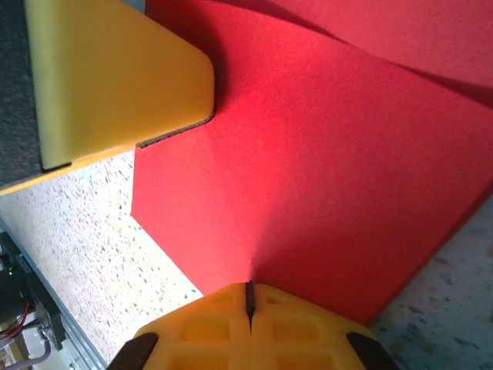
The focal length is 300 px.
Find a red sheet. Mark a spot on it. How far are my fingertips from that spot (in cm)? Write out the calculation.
Where the fingertips would meet: pixel (252, 300), depth ≈ 9.3 cm
Red sheet: pixel (336, 165), depth ≈ 6.4 cm
Ahead = object depth − fingertip depth = 6.4 − 9.3 = -2.9 cm
Right of the fingertips ≈ 1.7 cm
Down from the fingertips ≈ -3.9 cm
Distance = √(ahead² + right² + down²) = √((-2.9)² + 1.7² + (-3.9)²) = 5.1 cm
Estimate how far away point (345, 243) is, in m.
0.067
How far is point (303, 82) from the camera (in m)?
0.063
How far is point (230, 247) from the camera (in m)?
0.095
